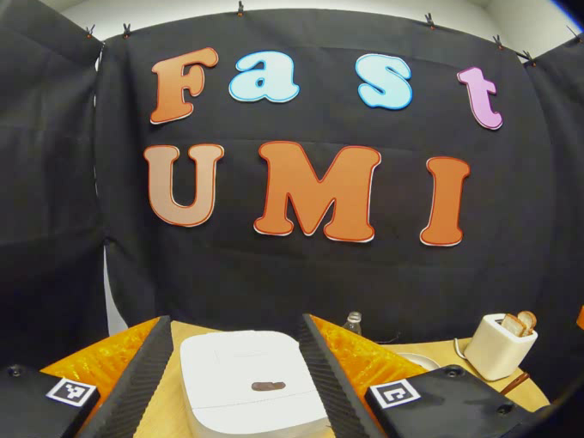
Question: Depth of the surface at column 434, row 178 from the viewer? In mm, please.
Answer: I'd say 781 mm.

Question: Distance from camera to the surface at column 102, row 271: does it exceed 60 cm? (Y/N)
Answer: Y

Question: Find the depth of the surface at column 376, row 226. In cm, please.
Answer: Somewhere near 80.6 cm.

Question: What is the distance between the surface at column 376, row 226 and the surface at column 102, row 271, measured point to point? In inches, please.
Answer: Straight line: 40.7 in.

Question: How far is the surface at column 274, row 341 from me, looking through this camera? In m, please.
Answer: 0.496 m.

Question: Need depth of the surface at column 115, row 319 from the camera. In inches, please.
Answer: Around 37.4 in.

